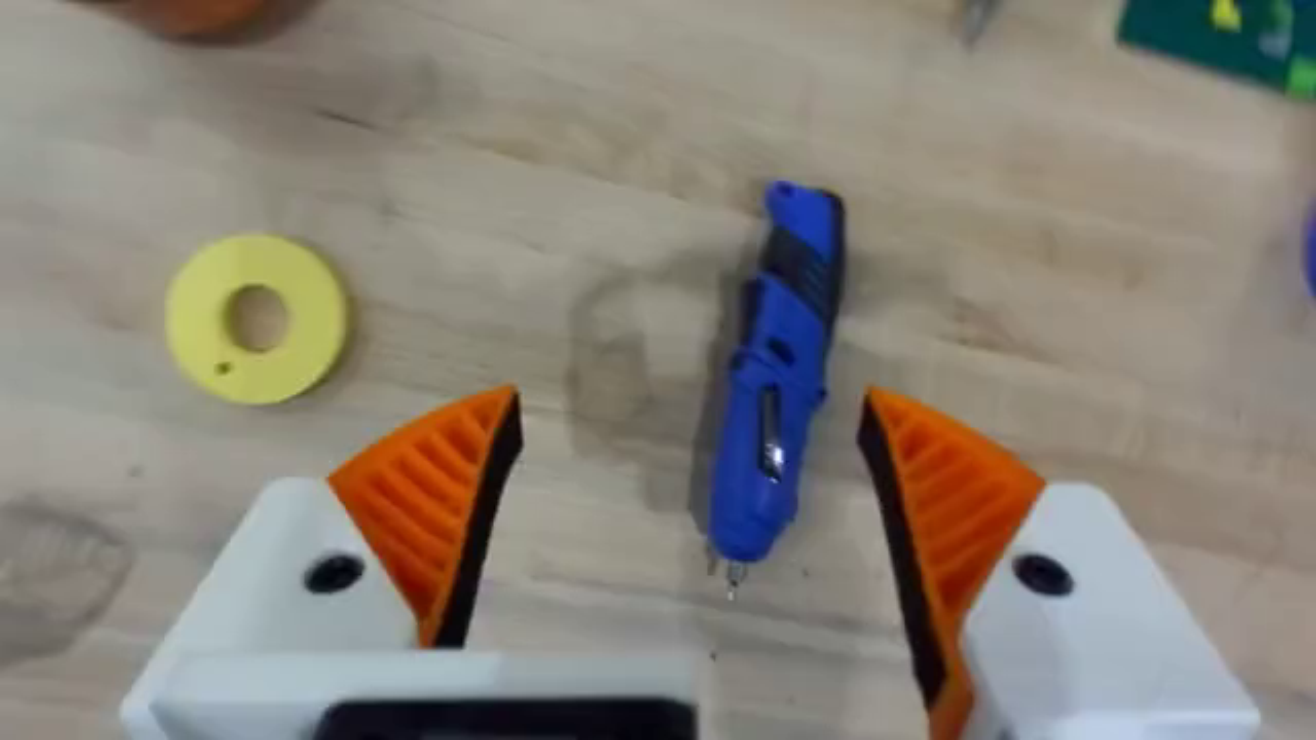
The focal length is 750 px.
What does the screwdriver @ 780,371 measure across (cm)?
4.9
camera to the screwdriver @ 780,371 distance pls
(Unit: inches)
15.3
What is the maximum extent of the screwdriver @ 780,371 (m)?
0.223
